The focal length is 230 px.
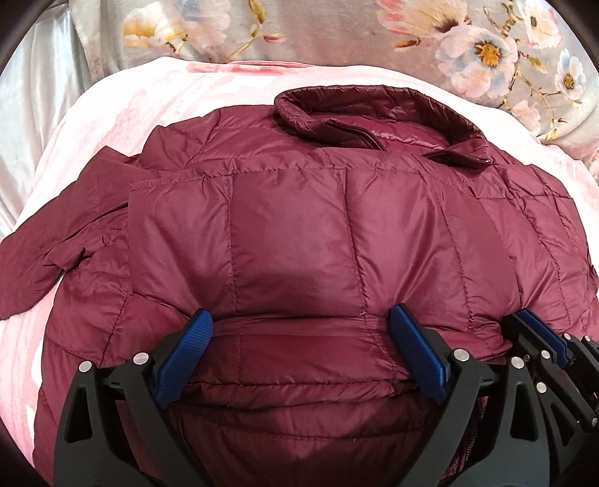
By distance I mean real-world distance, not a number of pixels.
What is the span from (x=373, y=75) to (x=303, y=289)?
1.364 ft

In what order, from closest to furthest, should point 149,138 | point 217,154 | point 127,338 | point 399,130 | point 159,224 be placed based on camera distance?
1. point 127,338
2. point 159,224
3. point 217,154
4. point 149,138
5. point 399,130

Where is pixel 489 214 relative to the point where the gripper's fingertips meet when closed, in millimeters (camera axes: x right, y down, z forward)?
(148, -57, 2)

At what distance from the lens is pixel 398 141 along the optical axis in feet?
0.725

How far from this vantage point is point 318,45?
1.079 ft

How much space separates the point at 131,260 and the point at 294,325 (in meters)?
0.101

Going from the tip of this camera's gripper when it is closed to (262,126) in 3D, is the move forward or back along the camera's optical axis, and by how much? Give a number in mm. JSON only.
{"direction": "forward", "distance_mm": 75}

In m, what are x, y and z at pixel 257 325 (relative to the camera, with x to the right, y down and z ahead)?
(-0.020, 0.039, 0.103)

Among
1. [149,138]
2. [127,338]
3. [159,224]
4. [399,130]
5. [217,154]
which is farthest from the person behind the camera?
[399,130]

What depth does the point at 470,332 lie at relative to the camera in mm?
92

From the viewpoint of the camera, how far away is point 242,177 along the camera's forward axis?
0.402 ft

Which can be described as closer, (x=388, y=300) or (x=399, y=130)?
(x=388, y=300)

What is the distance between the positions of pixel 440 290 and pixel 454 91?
20.81 inches

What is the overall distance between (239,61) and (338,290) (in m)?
0.503

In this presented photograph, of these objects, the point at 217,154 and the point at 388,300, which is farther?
the point at 217,154

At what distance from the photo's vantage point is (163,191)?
11.7 cm

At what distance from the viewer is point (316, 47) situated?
1.092ft

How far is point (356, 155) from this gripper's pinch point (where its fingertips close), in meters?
0.096

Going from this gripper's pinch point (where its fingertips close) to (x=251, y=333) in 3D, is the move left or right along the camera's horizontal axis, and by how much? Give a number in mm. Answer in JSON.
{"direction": "left", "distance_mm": 22}

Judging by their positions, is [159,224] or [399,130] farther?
[399,130]

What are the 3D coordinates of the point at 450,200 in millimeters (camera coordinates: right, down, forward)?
(99, -28, 127)

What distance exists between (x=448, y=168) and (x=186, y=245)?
0.194m

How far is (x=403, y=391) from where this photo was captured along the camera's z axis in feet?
0.238

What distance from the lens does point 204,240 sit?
4.43 inches

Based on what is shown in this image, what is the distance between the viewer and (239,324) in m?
0.105

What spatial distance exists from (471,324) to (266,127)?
9.09 inches

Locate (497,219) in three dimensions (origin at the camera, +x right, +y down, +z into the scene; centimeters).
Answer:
(15.5, -1.8, 13.0)
